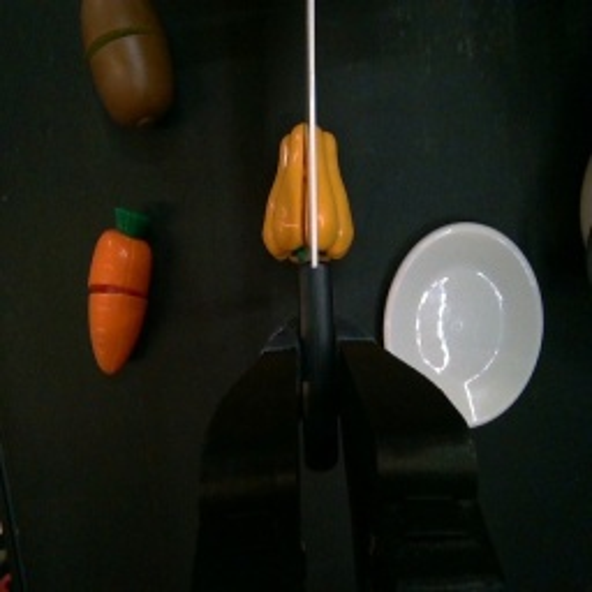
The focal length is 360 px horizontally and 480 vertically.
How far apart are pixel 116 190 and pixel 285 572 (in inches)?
9.81

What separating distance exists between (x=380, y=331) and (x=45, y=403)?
24.9cm

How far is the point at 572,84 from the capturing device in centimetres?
25.0

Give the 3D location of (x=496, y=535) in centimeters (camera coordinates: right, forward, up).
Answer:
(14.7, 26.6, -13.4)

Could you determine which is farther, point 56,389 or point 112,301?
point 56,389

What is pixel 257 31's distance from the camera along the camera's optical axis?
0.25 m

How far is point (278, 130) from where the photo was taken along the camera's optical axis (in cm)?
25.4

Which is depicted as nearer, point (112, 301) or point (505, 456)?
point (112, 301)

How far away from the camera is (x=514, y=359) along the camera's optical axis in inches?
9.94

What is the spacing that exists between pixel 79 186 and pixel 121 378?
0.11 meters

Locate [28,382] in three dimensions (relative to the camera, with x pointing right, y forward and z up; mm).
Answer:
(-199, 265, -49)

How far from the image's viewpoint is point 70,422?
10.49 inches

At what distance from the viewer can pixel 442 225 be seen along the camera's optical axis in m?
0.26

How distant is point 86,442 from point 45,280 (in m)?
0.09

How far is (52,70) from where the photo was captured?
254 millimetres

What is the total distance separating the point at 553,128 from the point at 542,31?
50 mm

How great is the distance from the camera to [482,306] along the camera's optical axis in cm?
25.4

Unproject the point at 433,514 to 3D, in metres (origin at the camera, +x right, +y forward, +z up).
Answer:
(0.026, 0.070, -0.032)

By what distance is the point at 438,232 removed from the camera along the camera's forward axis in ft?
0.81

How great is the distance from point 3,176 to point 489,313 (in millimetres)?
353
